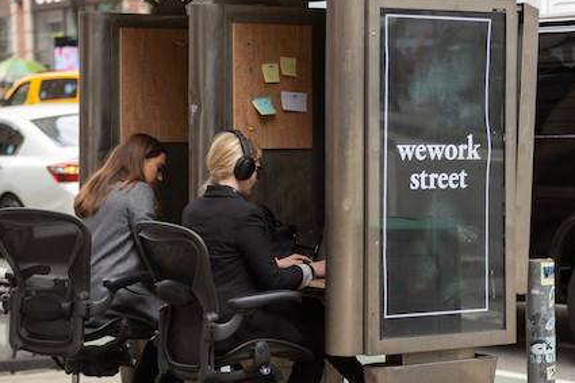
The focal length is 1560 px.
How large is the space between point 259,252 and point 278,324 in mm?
328

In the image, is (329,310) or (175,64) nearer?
(329,310)

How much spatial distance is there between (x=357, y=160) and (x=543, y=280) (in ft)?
4.76

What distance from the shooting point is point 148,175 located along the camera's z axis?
26.1 feet

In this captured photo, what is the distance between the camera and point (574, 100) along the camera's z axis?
10.4 metres

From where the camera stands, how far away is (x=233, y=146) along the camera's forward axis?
23.5ft

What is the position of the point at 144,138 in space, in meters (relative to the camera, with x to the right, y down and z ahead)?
(-0.73, -0.27, 7.97)

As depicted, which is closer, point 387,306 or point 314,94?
point 387,306

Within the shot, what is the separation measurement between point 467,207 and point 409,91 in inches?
23.9

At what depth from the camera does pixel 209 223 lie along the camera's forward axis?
6.94 meters

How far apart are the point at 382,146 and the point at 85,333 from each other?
1.81 meters

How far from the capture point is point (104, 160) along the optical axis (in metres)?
8.80

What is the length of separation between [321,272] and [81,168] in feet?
7.55

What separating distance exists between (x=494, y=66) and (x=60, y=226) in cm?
214

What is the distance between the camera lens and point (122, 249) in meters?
7.83

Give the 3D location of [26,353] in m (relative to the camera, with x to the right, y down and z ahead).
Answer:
(-1.77, 1.10, 10.64)

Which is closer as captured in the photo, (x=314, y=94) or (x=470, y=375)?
(x=470, y=375)

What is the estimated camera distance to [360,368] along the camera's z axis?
7.17 metres

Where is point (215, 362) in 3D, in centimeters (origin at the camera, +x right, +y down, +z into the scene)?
(-31, 73, 670)

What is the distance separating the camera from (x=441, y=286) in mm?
6939

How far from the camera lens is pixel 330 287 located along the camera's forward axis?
672cm
